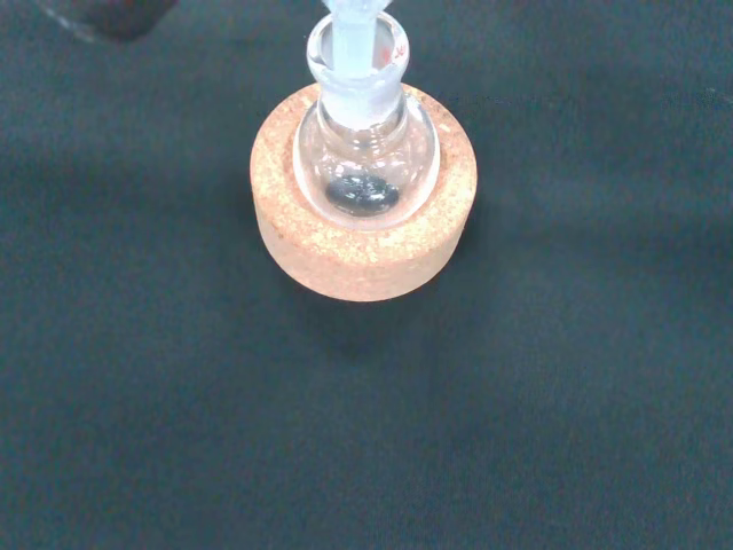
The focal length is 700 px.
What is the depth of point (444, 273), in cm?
26.0
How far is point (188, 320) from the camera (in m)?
0.244
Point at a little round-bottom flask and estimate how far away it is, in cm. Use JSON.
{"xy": [364, 146], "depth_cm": 22.5}
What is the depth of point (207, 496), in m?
0.220
